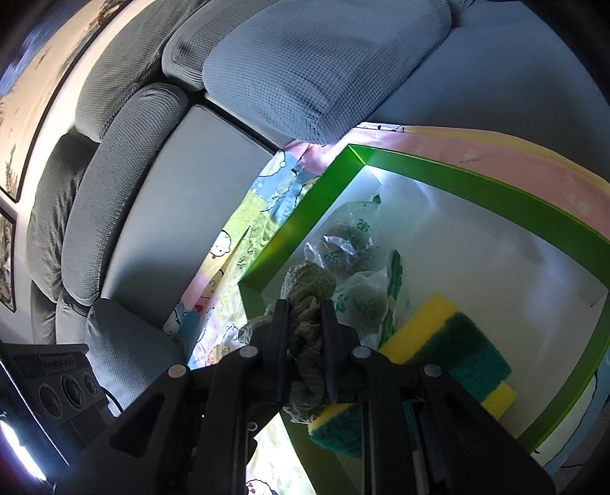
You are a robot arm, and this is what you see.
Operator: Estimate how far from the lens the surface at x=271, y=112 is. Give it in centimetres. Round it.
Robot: 36
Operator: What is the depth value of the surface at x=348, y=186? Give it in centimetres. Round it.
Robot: 25
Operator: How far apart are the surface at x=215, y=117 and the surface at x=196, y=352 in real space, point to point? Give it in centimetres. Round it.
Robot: 56
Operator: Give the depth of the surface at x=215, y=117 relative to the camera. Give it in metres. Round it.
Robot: 0.48
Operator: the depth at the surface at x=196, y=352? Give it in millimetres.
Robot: 453
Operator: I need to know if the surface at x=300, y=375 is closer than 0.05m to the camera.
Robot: No
